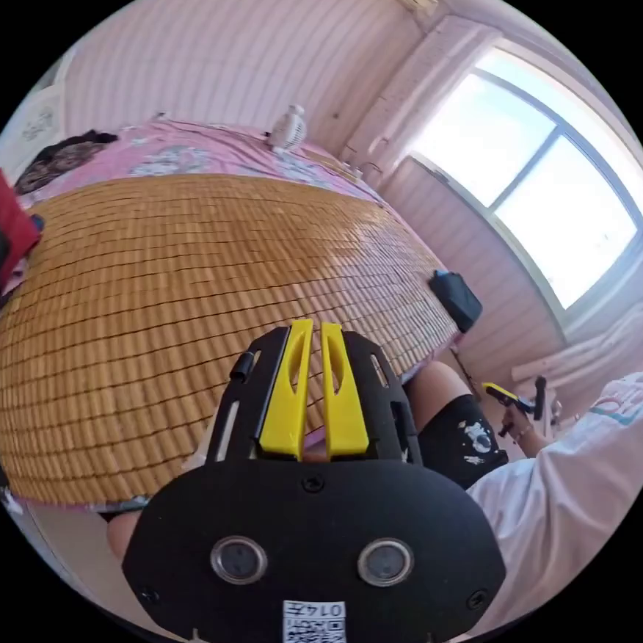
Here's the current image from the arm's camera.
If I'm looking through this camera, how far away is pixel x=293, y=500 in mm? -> 41 mm
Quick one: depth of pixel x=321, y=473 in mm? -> 48 mm
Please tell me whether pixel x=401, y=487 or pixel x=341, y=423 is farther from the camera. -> pixel x=341, y=423
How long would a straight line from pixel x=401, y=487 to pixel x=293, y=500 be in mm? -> 29 mm
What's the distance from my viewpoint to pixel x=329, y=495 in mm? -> 42 mm
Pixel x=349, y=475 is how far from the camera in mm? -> 47 mm
